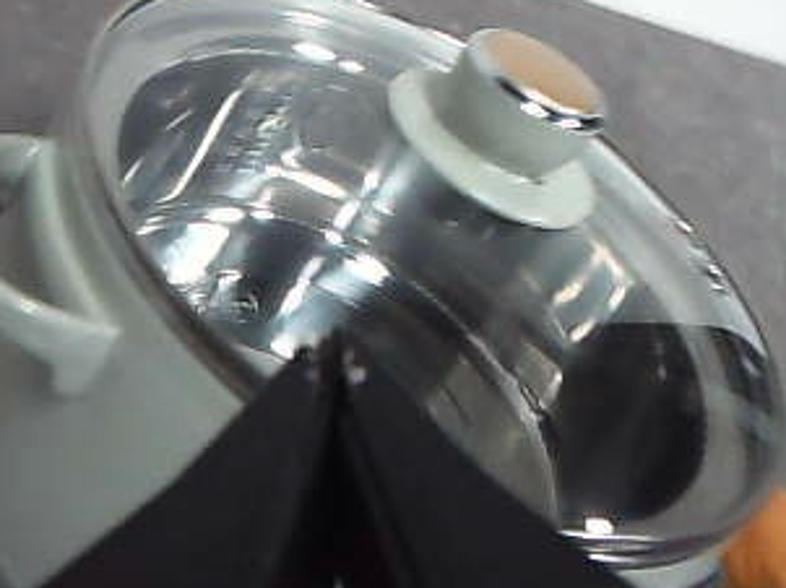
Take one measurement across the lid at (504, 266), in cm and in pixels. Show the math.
Physical span ≈ 24.2 cm
Opposite edges: (92, 53), (778, 408)
Apparent span = √((778 - 92)² + (408 - 53)²) = 772 px
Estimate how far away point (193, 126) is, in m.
0.41
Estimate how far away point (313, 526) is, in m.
0.11
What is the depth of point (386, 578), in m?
0.09
